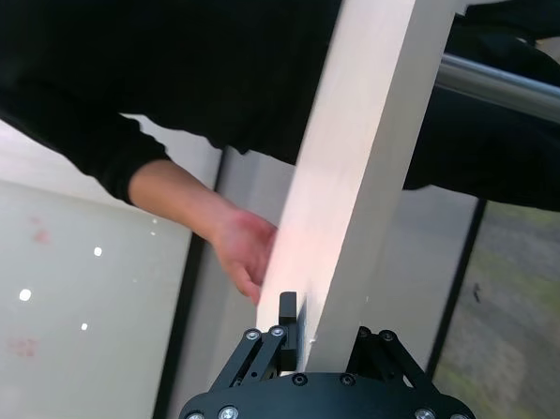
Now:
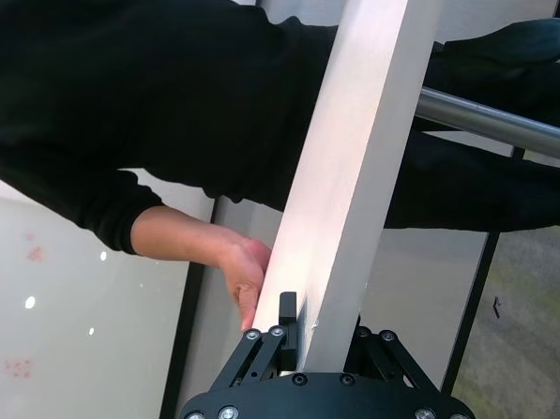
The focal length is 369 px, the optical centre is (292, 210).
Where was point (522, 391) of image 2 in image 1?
[498, 368]
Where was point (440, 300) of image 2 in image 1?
[424, 287]
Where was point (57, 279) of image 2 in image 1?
[59, 263]
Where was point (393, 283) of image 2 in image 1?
[380, 270]
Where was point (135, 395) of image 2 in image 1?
[132, 375]
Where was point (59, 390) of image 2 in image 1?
[58, 370]
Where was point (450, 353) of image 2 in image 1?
[434, 338]
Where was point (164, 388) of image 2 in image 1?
[160, 369]
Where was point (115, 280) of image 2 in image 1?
[115, 264]
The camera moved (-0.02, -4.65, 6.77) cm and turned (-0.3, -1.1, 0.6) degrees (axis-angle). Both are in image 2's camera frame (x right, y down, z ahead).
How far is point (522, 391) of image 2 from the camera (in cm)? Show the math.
Match in image 1: (498, 368)
Lens distortion: small
Without the rotation = (498, 368) rotated by (0.3, 1.1, -0.6) degrees = (509, 365)
Parallax in y = 365 − 391 = -26 px
Pixels from centre = 365 − 210 = 155 px
Depth = (focal length × move down − pixels from centre × move ahead) / parallax = (369 × (-4.65) − 155 × 6.77) / (-26) = (-1715.85 − 1049.35) / (-26) = -2765.2 / (-26) = 106.4 cm
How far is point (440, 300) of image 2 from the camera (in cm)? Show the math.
Match in image 1: (424, 287)
Lens distortion: small
Without the rotation = (424, 287) rotated by (0.3, 1.1, -0.6) degrees = (433, 284)
Parallax in y = 284 − 300 = -16 px
Pixels from centre = 284 − 210 = 74 px
Depth = (focal length × move down − pixels from centre × move ahead) / parallax = (369 × (-4.65) − 74 × 6.77) / (-16) = (-1715.85 − 500.98) / (-16) = -2216.83 / (-16) = 138.6 cm
